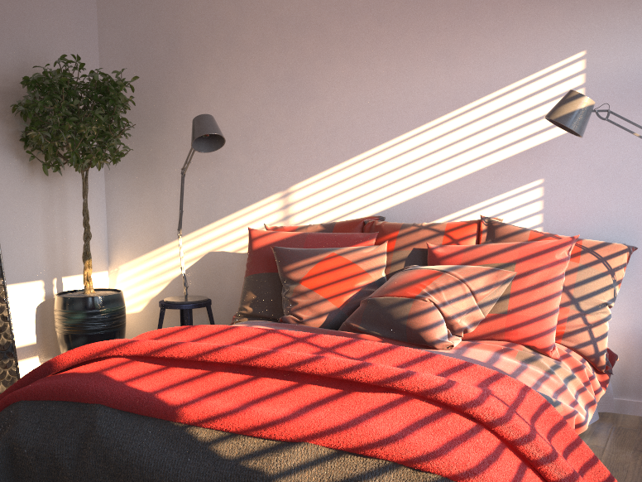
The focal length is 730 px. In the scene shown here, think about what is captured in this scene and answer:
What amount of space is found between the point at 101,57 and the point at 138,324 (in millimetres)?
1905

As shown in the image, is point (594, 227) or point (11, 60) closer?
point (594, 227)

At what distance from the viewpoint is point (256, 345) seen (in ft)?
9.02

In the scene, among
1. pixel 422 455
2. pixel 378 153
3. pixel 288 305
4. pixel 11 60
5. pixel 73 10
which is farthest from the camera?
pixel 73 10

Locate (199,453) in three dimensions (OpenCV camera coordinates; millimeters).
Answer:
(-369, 646, 2204)

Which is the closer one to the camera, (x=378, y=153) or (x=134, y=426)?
(x=134, y=426)

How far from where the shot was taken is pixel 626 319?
375cm

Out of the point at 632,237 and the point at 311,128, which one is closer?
the point at 632,237

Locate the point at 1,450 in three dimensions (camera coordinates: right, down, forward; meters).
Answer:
(-1.09, 0.71, 2.47)

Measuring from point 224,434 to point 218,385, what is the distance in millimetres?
248

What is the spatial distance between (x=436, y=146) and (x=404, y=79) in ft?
1.40

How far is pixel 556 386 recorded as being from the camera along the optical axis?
9.35 feet

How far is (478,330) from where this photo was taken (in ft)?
10.7

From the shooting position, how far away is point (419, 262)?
379 centimetres

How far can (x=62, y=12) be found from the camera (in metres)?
4.96

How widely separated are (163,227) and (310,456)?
3.30 meters

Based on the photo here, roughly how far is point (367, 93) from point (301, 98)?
0.44m

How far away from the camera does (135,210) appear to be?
17.1ft

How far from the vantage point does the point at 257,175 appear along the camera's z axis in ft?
15.5

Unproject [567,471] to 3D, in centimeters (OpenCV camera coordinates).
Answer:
(68, 63, 198)

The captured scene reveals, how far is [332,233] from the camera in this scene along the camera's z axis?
4.01m

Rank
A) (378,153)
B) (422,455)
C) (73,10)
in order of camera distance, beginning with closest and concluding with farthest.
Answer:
(422,455), (378,153), (73,10)

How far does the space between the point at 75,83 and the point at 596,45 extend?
292 centimetres
